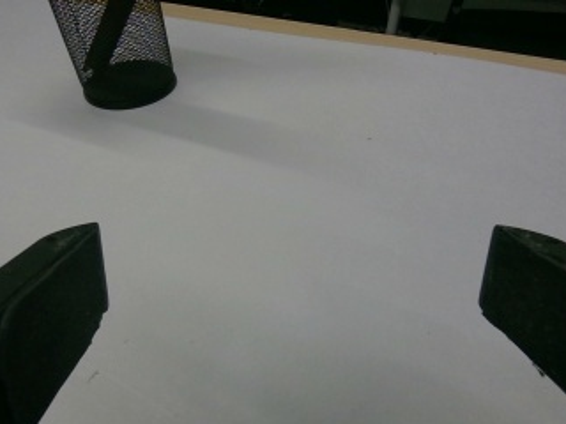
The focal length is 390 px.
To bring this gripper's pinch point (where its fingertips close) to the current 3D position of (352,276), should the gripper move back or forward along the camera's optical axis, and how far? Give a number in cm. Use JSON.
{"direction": "forward", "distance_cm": 8.7}

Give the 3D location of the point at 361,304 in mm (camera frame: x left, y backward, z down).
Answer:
(-38, -188, 45)

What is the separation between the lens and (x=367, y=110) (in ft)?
1.020

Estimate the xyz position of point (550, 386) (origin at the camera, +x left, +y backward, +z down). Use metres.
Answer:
(-0.109, -0.163, 0.071)

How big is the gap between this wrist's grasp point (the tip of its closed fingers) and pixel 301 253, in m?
0.098

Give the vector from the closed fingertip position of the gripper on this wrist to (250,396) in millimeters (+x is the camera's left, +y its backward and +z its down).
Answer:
(15, -44, 67)

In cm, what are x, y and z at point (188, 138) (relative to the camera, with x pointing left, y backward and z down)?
(7.1, -28.4, -5.5)

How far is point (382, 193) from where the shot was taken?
0.800 ft

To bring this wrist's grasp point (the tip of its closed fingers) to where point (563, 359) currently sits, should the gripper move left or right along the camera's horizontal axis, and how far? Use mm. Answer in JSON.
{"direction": "right", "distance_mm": 50}

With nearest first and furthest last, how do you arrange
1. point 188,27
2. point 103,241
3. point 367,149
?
1. point 103,241
2. point 367,149
3. point 188,27

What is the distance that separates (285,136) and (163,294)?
0.150 m

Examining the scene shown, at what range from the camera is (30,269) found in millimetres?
64

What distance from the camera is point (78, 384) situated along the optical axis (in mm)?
157

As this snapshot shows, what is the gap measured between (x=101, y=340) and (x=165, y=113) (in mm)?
197

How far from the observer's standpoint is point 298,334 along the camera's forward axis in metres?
0.176

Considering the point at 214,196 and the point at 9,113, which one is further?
the point at 9,113

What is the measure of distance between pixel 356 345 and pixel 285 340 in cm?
3.2

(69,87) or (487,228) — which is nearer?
(487,228)

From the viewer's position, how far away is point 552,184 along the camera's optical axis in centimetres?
25.0

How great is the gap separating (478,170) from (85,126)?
291 millimetres

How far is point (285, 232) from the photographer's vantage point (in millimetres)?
220

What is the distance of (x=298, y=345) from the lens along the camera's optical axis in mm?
173

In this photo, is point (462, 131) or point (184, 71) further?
point (184, 71)

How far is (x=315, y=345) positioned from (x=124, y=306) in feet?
0.308

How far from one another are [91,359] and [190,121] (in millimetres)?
194

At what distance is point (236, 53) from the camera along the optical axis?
0.387 m

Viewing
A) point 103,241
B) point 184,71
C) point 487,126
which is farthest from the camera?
point 184,71
